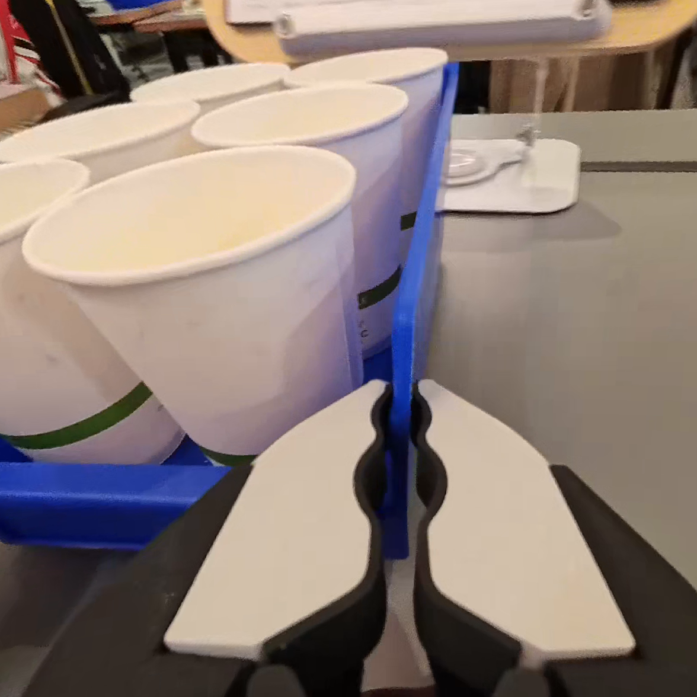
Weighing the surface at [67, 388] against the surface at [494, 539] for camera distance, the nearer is the surface at [494, 539].
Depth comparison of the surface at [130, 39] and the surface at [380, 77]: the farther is the surface at [130, 39].
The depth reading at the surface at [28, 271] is 6.3 inches.
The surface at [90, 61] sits 54.2 inches from the camera.
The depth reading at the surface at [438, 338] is 11.4 inches.
